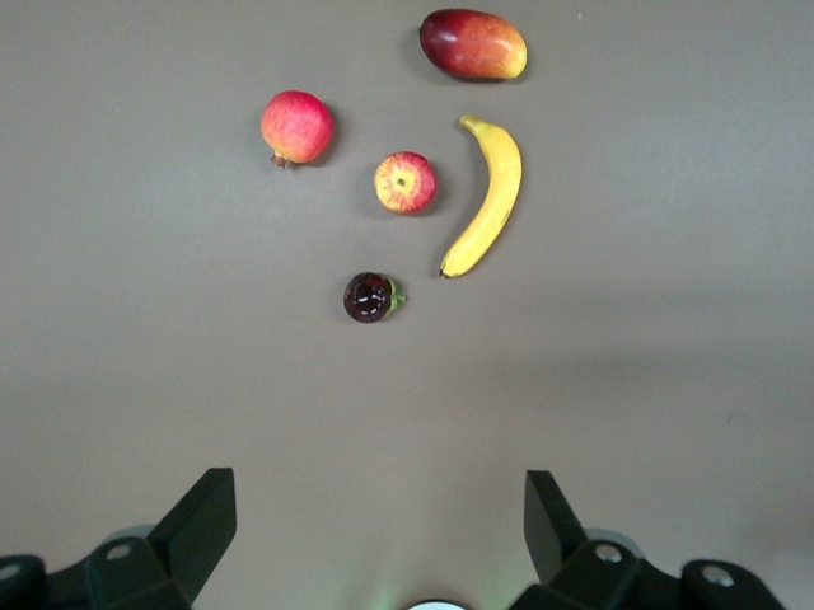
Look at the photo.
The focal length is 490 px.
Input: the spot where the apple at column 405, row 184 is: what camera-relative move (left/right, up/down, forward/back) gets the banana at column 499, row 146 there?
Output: 107 millimetres to the left / 48 millimetres down / 16 millimetres back
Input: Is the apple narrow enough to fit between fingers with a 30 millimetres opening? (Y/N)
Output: N
